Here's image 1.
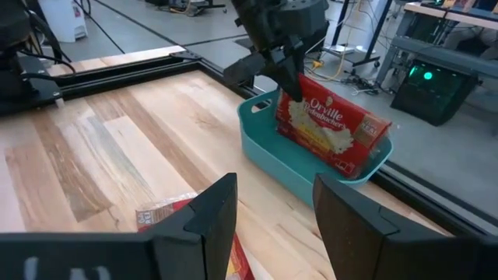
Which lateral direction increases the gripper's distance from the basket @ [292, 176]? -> left
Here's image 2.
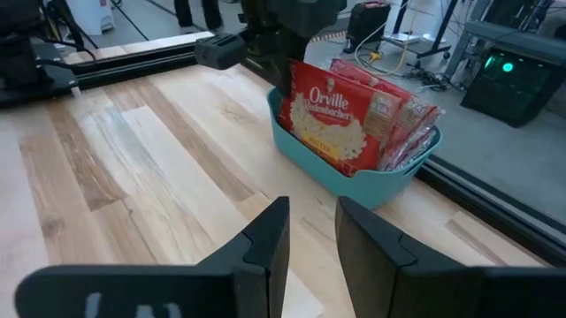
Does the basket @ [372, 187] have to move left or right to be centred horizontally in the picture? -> left
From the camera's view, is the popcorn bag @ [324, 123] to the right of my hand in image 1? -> yes
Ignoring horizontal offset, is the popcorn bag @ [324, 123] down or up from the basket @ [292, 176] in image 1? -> up
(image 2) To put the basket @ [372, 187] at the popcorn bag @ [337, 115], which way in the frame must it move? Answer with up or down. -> up
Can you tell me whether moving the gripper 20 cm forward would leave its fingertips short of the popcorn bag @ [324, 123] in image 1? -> yes
